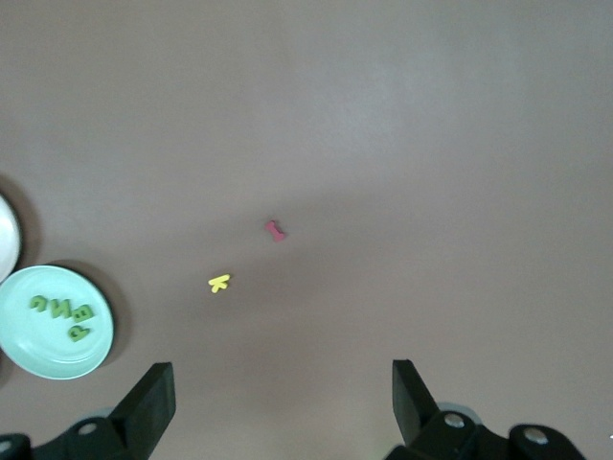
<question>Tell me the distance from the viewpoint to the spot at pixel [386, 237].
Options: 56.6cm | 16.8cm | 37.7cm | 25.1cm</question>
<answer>56.6cm</answer>
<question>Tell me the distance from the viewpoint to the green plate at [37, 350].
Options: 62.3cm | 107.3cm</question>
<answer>62.3cm</answer>
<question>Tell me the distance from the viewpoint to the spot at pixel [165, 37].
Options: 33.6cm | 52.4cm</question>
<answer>52.4cm</answer>
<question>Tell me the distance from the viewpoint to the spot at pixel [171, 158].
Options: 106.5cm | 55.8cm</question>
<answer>55.8cm</answer>
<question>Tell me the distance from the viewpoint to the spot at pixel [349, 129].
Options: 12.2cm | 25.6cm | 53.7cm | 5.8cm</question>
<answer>53.7cm</answer>
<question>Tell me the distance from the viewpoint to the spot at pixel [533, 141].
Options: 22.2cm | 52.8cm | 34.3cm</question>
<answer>52.8cm</answer>
